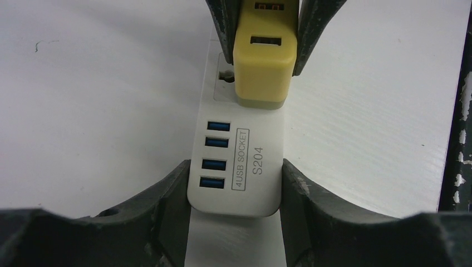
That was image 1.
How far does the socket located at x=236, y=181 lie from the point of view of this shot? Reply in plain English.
The camera is 12.1 centimeters from the socket located at x=236, y=181.
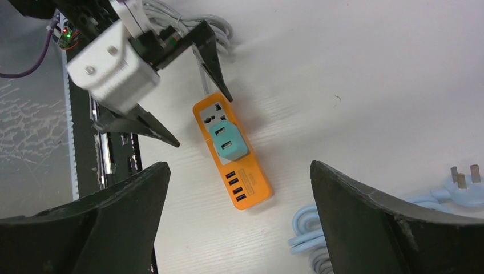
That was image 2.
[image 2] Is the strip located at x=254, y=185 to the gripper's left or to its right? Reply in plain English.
Right, no doubt.
